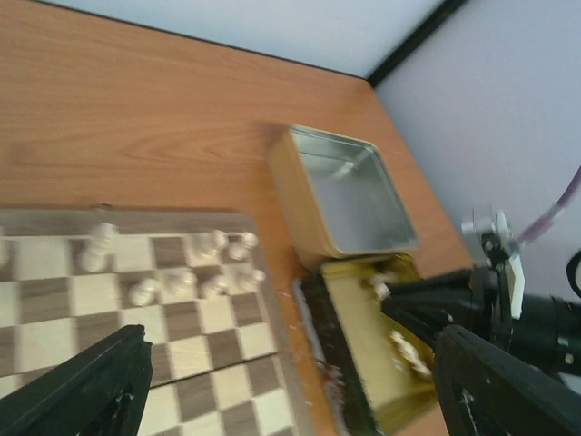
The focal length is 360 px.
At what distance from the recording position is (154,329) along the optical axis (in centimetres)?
27.0

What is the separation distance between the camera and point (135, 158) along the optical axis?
36.3cm

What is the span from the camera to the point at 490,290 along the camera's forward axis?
0.28 m

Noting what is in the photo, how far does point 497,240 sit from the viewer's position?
260mm

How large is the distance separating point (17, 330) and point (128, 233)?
0.10 meters

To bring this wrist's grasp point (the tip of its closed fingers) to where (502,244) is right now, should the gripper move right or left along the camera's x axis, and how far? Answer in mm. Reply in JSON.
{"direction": "right", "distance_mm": 157}

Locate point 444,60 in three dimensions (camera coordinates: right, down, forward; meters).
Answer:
(0.338, -0.342, 0.759)

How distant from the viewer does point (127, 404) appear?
83 millimetres

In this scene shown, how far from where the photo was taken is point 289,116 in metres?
0.56

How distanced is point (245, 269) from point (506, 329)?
22.2 cm

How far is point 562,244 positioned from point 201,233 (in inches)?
26.41

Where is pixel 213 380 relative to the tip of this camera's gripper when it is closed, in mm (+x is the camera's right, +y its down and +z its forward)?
(-59, 92, 182)

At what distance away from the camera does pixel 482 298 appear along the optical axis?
0.28 metres

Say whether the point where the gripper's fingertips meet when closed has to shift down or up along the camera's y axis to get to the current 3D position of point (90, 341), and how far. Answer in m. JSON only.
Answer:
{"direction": "down", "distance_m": 0.049}

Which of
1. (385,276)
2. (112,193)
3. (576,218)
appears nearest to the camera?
(112,193)

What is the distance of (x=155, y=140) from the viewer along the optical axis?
0.39 metres

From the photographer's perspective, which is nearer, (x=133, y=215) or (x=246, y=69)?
(x=133, y=215)

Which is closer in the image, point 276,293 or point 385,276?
point 276,293

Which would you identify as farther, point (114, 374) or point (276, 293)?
point (276, 293)

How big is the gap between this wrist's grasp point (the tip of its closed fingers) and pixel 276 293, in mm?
294

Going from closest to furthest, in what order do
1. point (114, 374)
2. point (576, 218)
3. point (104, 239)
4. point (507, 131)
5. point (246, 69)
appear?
point (114, 374) → point (104, 239) → point (246, 69) → point (576, 218) → point (507, 131)

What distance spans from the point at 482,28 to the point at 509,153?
25.4 centimetres

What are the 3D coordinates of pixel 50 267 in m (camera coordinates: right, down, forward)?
(-0.168, 0.034, 0.249)

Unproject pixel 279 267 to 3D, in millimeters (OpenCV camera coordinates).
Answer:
(-10, 55, 405)

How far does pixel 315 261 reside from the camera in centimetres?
40.9

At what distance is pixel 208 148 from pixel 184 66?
0.14 metres

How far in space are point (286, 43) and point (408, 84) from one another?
0.33m
